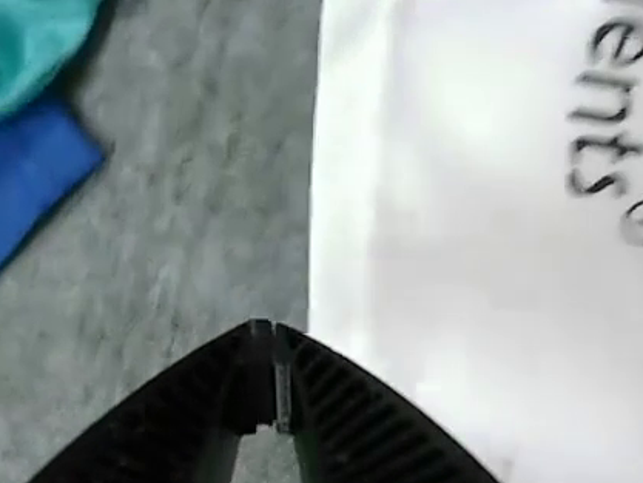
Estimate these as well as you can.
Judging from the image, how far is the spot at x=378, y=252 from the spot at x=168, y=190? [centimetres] ~5.4 cm
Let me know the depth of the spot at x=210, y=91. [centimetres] ~16.7 cm
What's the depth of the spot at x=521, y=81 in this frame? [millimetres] ~165 mm
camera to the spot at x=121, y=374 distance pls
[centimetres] ~17.9 cm
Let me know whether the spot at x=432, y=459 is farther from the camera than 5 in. no
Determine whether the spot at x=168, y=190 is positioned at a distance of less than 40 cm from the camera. yes
